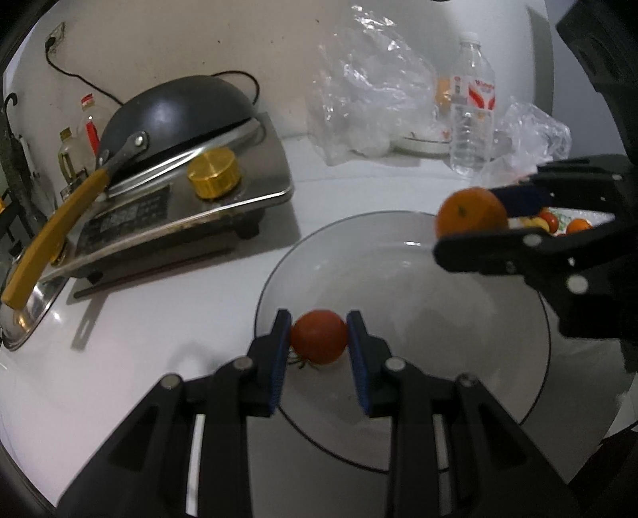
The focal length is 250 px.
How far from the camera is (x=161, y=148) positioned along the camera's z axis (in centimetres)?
22.7

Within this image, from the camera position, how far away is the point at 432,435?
4.3 centimetres

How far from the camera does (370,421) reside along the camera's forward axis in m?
0.097

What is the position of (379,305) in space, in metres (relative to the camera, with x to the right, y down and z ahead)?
(0.040, 0.031, 0.151)

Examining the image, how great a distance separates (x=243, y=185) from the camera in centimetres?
17.1

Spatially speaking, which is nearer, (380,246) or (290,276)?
(290,276)

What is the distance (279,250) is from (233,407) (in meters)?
0.170

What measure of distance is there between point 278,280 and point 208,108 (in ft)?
0.887

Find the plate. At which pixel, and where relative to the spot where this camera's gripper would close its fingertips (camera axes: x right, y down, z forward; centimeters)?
[362, 435], offset (2.1, 4.5, -4.4)

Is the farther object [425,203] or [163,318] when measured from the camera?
[425,203]

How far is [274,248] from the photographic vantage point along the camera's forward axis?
22.1 cm

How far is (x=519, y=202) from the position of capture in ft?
0.316

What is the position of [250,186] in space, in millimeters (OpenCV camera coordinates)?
(-49, -53, 171)

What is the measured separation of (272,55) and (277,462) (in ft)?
2.105

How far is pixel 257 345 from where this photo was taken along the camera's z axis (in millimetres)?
91

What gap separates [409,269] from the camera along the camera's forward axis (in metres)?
0.171

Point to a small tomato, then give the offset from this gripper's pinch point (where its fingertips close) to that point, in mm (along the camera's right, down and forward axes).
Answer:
(318,337), offset (1, 0, -26)

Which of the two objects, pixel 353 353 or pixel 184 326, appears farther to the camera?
pixel 184 326

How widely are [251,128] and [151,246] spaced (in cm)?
19.2
